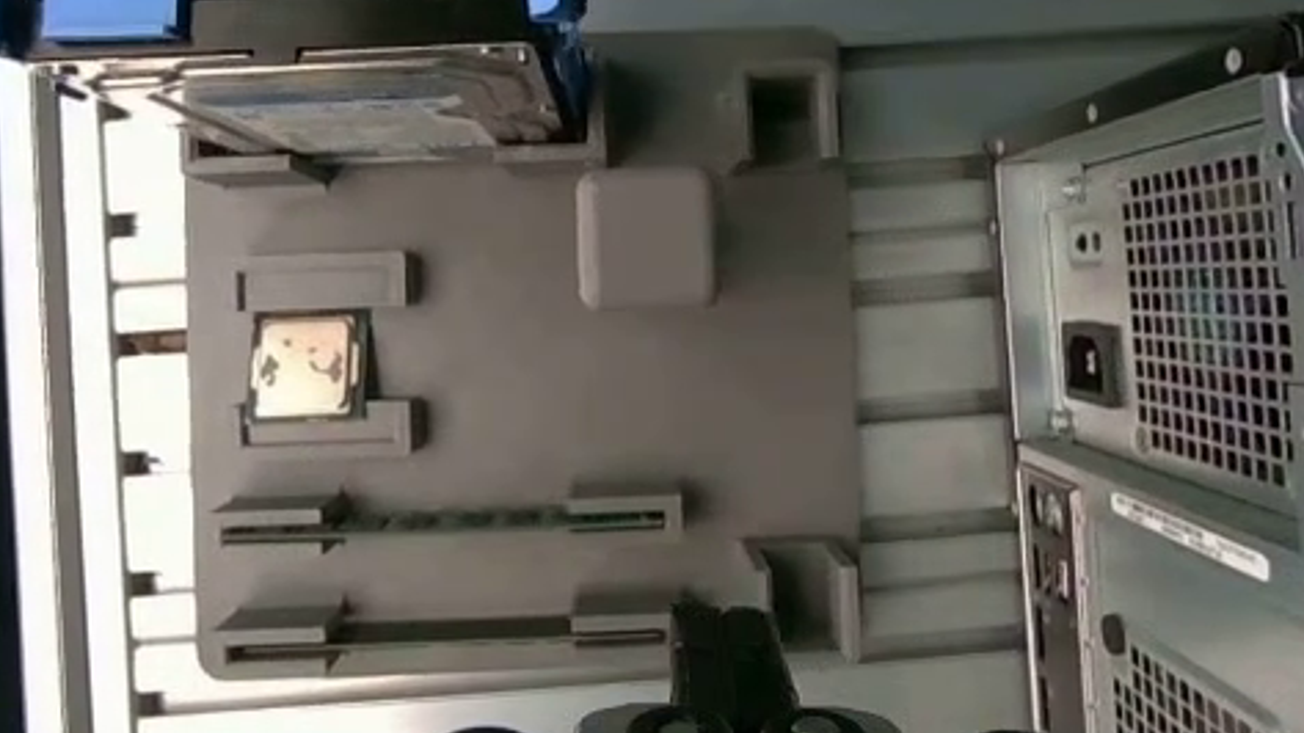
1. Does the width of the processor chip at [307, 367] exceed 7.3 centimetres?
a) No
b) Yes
a
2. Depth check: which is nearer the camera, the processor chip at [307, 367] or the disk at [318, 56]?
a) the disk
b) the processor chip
a
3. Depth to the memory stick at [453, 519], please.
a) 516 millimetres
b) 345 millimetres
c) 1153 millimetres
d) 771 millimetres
b
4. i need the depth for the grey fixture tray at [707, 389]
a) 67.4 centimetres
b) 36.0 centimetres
b
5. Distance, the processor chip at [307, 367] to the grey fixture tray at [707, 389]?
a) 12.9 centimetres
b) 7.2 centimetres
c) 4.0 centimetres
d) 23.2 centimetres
a
